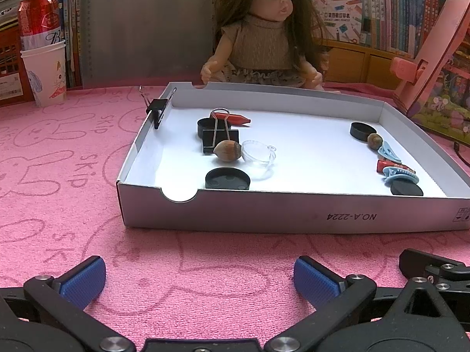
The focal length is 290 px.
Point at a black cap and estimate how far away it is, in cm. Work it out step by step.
Location: (227, 180)
Endpoints: (205, 177), (250, 179)
Size in pixels = sqrt((250 - 205)**2 + (179 - 177)**2) = 45 px
True size ~ 3.5 cm
Distance = focal length * true size / size in pixels = 290 * 3.5 / 45 = 22.6 cm
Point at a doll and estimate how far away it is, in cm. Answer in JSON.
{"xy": [265, 31], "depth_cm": 37.8}
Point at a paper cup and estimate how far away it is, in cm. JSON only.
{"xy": [42, 55], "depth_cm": 34.9}
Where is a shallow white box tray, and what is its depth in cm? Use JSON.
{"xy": [300, 214], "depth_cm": 16.8}
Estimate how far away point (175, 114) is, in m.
0.336
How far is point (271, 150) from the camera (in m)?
0.271
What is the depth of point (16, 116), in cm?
37.5
